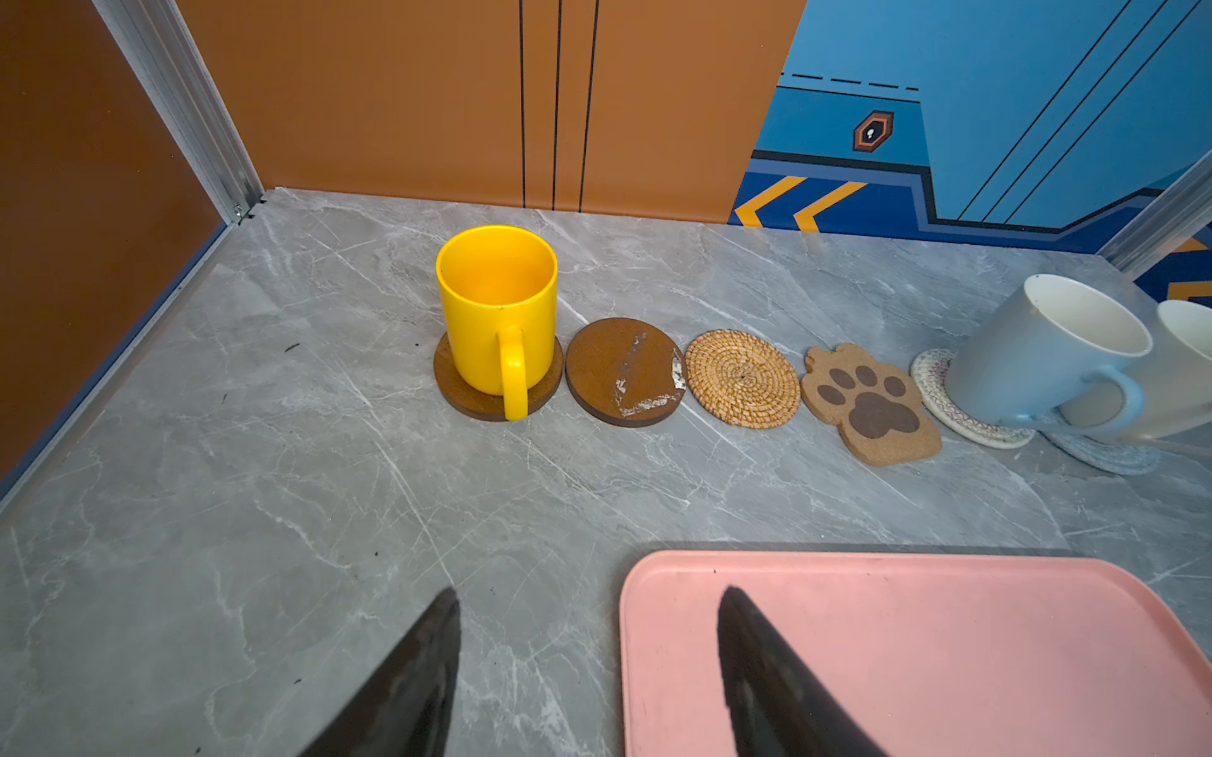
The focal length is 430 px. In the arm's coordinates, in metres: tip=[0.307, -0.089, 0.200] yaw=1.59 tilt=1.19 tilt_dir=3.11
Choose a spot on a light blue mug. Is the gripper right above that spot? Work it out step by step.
Light blue mug: pixel (1042, 354)
Where the gripper would land: (544, 708)
Offset right in the picture: about 0.355 m
Offset up in the picture: about 0.191 m
Picture right, in the arm's axes = (cos(yaw), sin(yaw)) = (cos(1.59), sin(1.59)) = (-0.019, 1.000)
Picture up, in the arm's axes = (-sin(yaw), cos(yaw)) = (-1.000, -0.019)
Move = offset right * picture right + offset up * picture up = 0.355 * (-0.019, 1.000) + 0.191 * (-1.000, -0.019) = (-0.198, 0.351) m
New position = tip + move = (0.307, -0.089) + (-0.198, 0.351) = (0.109, 0.262) m
Distance to move = sqrt((-0.198)^2 + 0.351^2) = 0.403 m
Lined up (within 0.02 m)? 0.403 >= 0.02, so no
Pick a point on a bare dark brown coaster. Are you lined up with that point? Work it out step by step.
Bare dark brown coaster: pixel (623, 371)
Where the gripper would land: (544, 708)
Offset right in the picture: about 0.054 m
Offset up in the picture: about 0.220 m
Picture right, in the arm's axes = (cos(yaw), sin(yaw)) = (cos(1.59), sin(1.59)) = (-0.019, 1.000)
Picture up, in the arm's axes = (-sin(yaw), cos(yaw)) = (-1.000, -0.019)
Move = offset right * picture right + offset up * picture up = 0.054 * (-0.019, 1.000) + 0.220 * (-1.000, -0.019) = (-0.221, 0.050) m
New position = tip + move = (0.307, -0.089) + (-0.221, 0.050) = (0.086, -0.039) m
Distance to move = sqrt((-0.221)^2 + 0.050^2) = 0.227 m
Lined up (within 0.02 m)? 0.227 >= 0.02, so no
